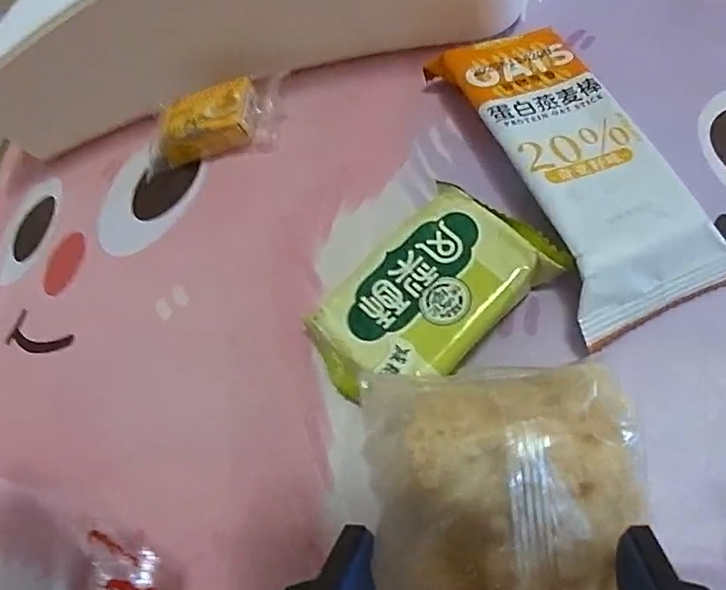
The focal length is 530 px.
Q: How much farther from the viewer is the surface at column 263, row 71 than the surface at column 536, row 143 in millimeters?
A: 77 mm
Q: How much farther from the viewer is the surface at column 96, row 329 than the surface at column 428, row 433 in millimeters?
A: 100 mm
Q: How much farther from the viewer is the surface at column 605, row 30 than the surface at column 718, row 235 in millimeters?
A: 63 mm
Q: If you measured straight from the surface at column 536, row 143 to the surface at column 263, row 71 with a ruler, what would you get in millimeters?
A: 138 mm
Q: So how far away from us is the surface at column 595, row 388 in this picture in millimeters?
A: 107 mm
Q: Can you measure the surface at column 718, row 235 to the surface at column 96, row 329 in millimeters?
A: 234 mm
